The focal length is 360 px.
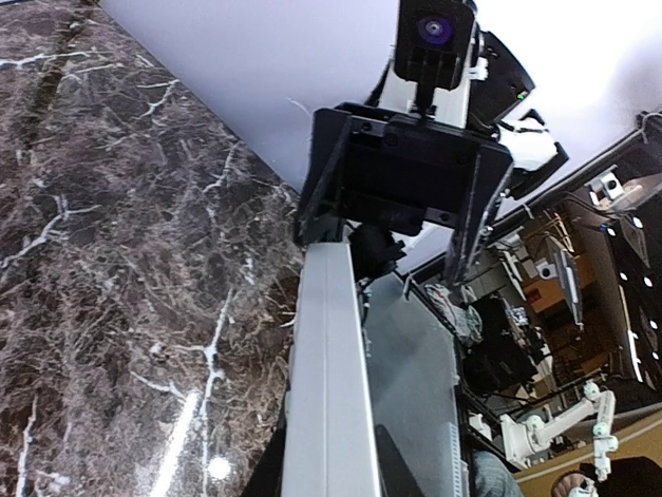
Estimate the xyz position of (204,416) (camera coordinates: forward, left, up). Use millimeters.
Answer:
(324, 127, -170)

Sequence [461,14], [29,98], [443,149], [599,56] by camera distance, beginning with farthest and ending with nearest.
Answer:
[599,56], [29,98], [443,149], [461,14]

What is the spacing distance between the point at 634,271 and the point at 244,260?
5.390 metres

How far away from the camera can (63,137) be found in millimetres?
339

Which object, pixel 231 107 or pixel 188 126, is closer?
pixel 188 126

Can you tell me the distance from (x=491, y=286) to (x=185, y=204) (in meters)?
4.414

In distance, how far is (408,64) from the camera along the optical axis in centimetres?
16.3

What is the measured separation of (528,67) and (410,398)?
685 millimetres

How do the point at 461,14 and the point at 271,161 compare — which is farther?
the point at 271,161

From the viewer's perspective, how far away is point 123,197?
379 millimetres

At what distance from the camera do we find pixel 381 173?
208mm

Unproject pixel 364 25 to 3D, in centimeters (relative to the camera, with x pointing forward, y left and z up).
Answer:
(57.7, -6.4, 40.7)

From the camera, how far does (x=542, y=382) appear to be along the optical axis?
3.598 metres

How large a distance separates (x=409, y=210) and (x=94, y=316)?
292mm

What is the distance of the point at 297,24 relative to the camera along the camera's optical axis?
58.6 centimetres

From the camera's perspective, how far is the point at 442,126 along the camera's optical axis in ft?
0.626

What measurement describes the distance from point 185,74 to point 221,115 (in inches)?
4.75

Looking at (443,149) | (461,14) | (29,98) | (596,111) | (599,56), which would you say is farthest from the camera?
(596,111)

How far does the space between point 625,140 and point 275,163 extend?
2.648 feet

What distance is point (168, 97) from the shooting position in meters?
0.543

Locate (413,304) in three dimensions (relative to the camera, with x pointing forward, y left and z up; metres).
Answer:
(0.882, -0.206, -0.139)

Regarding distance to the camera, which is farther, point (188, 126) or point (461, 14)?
point (188, 126)

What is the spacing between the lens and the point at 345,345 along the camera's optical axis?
0.326 ft
